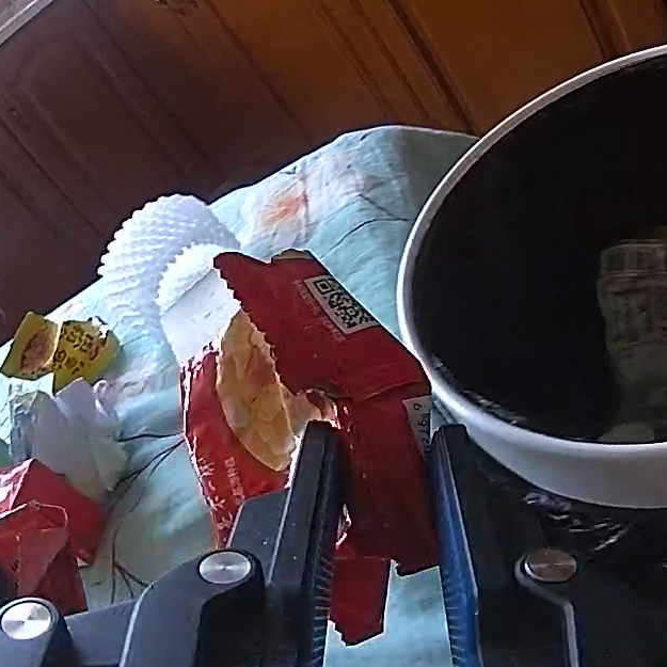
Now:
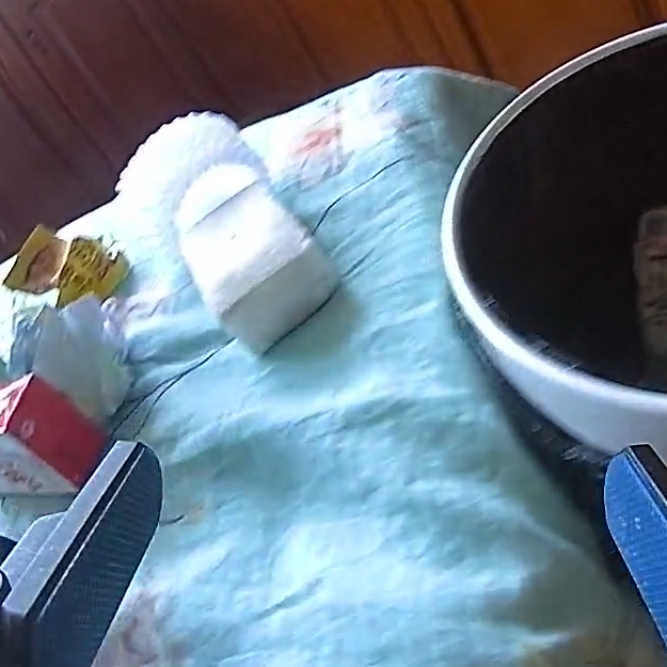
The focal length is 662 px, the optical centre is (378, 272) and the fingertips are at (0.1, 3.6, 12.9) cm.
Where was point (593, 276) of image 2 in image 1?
[559, 318]
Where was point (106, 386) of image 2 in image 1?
[101, 467]
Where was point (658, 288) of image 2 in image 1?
[625, 322]
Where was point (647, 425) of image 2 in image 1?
[589, 470]
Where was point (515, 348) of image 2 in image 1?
[463, 407]
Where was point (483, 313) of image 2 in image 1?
[434, 375]
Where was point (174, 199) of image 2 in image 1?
[153, 279]
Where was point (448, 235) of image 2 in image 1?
[402, 298]
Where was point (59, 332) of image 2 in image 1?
[54, 417]
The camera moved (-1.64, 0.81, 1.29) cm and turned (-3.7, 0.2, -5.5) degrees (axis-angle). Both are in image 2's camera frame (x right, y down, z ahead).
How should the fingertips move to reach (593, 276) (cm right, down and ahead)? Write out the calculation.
Same point in image 1: (559, 318)
Lens distortion: too large to triangulate
Estimated depth ≈ 29.3 cm
Right of the camera ≈ 9.9 cm
Down from the camera ≈ 0.2 cm
From the fingertips = (right, down, depth) − fingertips = (9.9, 0.2, 29.3) − (0.1, 3.6, 12.9) = (9.8, -3.4, 16.4) cm
Between the fingers? no
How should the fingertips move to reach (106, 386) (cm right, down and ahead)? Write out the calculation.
Same point in image 1: (101, 467)
Lens distortion: too large to triangulate
Estimated depth ≈ 27.6 cm
Right of the camera ≈ -12.2 cm
Down from the camera ≈ 5.1 cm
From the fingertips = (right, down, depth) − fingertips = (-12.2, 5.1, 27.6) − (0.1, 3.6, 12.9) = (-12.3, 1.5, 14.7) cm
Between the fingers? no
